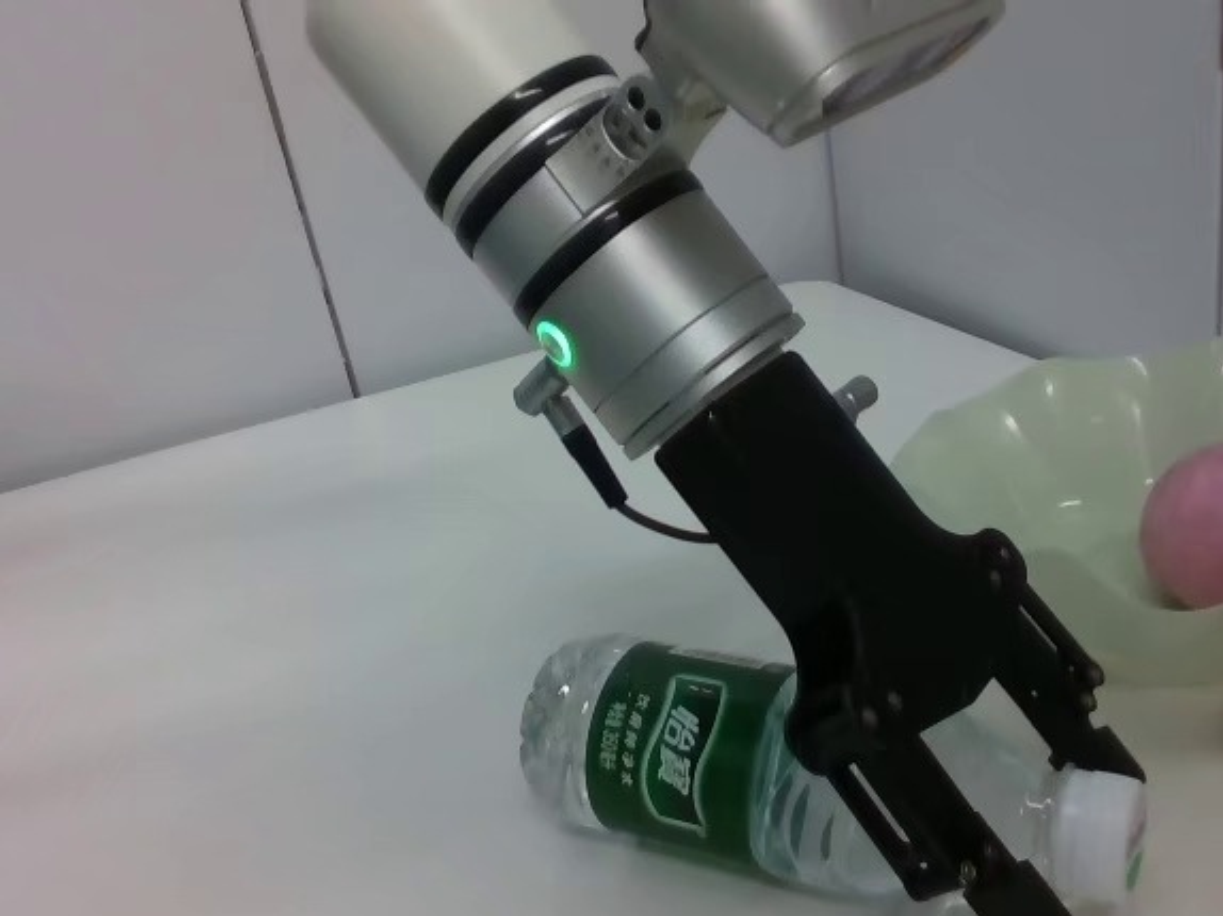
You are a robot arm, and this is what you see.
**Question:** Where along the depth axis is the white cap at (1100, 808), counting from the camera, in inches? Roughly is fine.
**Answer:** ~12 in.

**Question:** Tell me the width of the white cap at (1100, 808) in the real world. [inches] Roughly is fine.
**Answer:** ~1 in.

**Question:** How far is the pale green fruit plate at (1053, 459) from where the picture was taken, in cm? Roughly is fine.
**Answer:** ~55 cm.

